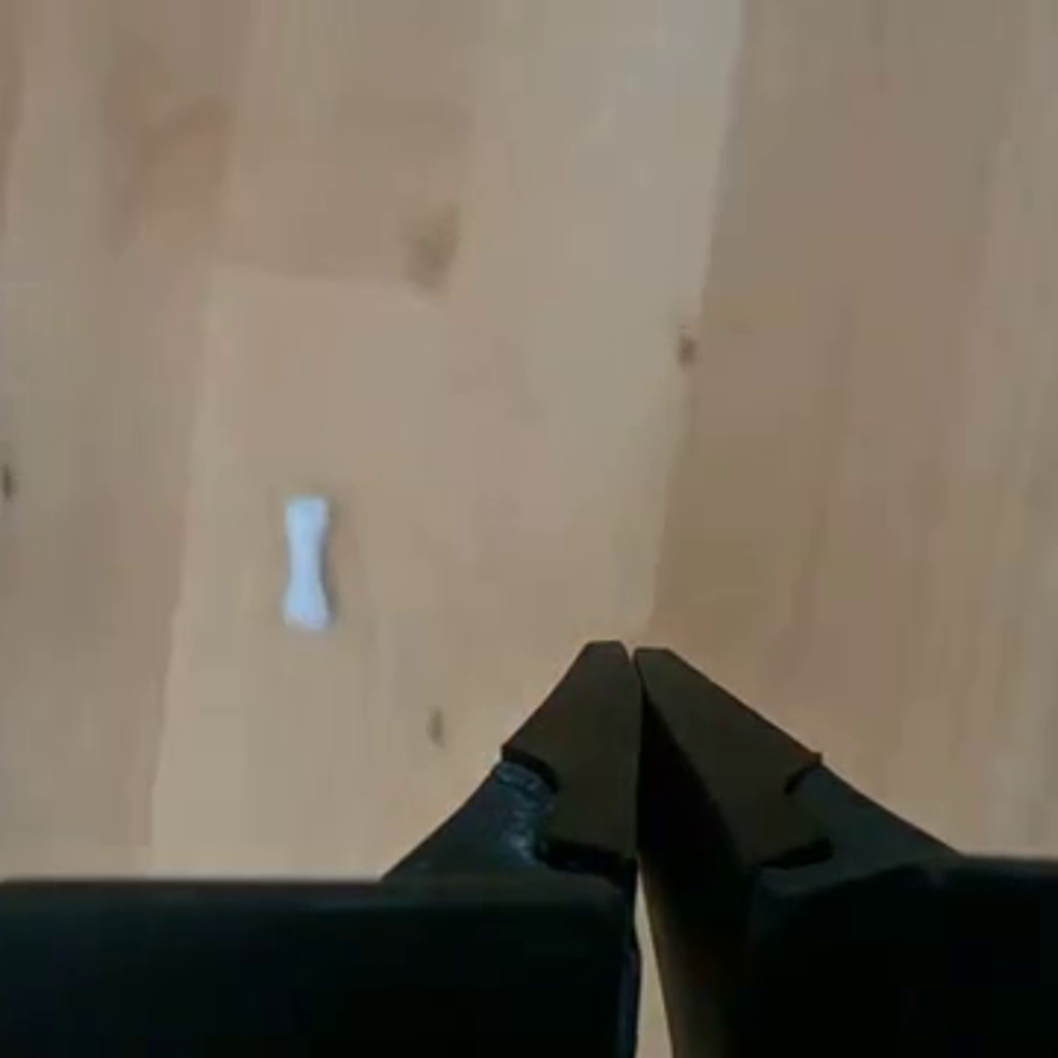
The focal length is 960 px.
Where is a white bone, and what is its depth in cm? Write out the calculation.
Pixel: (307, 565)
Endpoints: (307, 498), (307, 627)
Apparent size = 627 - 498 = 129 px
True size: about 2.5 cm
Depth = focal length * true size / apparent size = 960 * 2.5 / 129 = 18.6 cm
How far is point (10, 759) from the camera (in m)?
0.195
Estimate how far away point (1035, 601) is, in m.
0.167
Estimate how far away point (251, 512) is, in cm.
18.5
